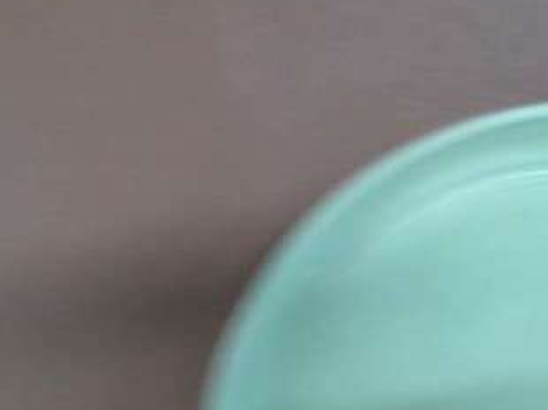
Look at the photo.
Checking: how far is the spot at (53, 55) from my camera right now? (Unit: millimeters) 203 mm
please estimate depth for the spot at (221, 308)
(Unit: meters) 0.200 m
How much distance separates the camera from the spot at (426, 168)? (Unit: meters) 0.172 m
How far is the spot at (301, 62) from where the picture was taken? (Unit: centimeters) 19.3 cm
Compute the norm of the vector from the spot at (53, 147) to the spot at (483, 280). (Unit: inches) 4.9 in
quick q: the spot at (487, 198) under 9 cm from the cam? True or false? False
